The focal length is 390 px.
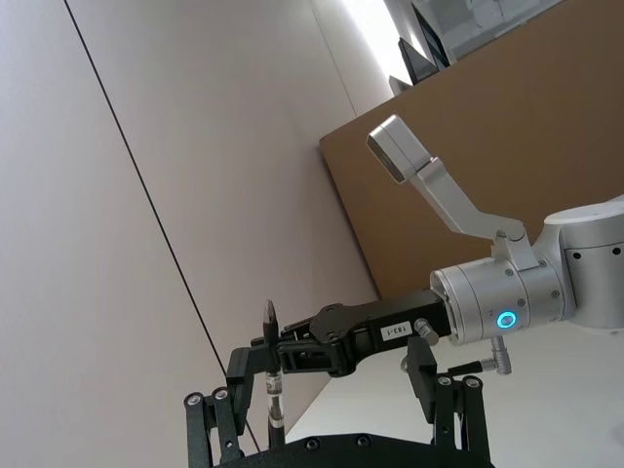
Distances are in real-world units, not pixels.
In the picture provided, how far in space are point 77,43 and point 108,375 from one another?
1.485ft

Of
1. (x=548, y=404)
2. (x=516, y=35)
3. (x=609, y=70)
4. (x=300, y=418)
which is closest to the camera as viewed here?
(x=548, y=404)

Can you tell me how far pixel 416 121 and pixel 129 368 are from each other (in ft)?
2.546

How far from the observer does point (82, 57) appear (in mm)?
538

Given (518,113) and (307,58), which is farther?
(307,58)

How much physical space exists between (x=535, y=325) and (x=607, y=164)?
0.661 m

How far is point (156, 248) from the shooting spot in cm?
54.1

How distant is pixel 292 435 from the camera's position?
1.983 feet

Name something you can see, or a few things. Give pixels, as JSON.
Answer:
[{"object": "dark pen", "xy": [273, 388]}]

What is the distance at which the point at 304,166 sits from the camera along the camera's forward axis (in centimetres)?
98.3

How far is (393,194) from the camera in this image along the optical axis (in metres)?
0.976

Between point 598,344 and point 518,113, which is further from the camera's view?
point 518,113

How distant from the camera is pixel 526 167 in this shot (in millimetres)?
814

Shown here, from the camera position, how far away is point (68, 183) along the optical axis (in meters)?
0.465

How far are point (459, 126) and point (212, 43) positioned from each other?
572mm

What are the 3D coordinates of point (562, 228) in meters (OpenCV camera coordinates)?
(0.175, 0.000, 0.269)

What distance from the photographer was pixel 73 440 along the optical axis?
383mm

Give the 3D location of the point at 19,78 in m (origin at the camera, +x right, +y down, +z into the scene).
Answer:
(-0.352, -0.179, 0.456)
